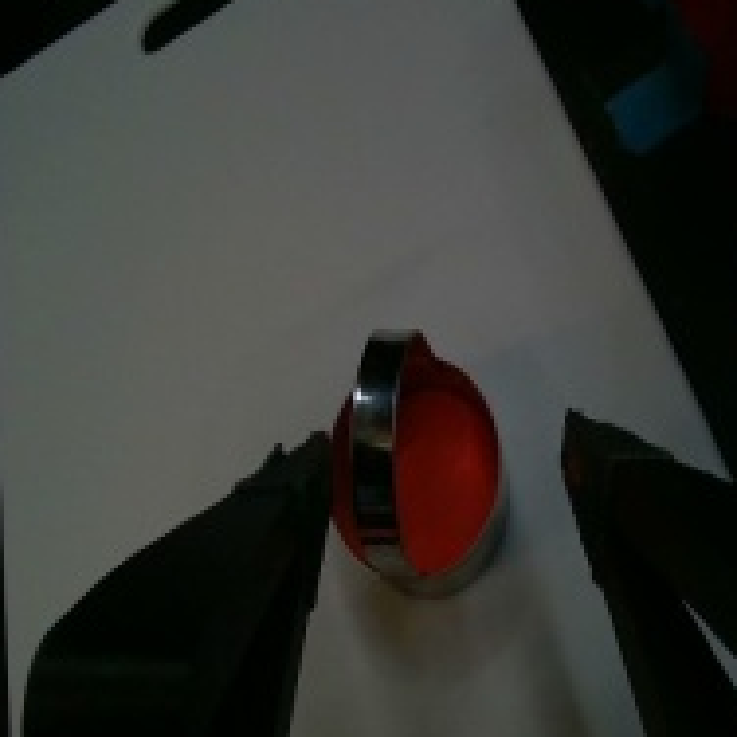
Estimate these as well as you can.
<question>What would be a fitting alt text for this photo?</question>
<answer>A robot gripper's dark fingers reach around a shiny ring-shaped object with a red inside on a white board.</answer>
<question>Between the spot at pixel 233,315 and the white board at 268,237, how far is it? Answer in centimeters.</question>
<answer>Approx. 3.0 cm</answer>
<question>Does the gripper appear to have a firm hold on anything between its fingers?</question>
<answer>No, its fingers are open, with a clear gap between the right finger and the object between them.</answer>
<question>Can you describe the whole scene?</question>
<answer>In dim light, two dark gripper fingers extend from the bottom of the view on either side of a round metal object with a strap-like handle and a bright red interior. It sits on a white board that has a dark slot near its top edge. Beyond the board the background is mostly black, with a blue patch and some red at the upper right.</answer>
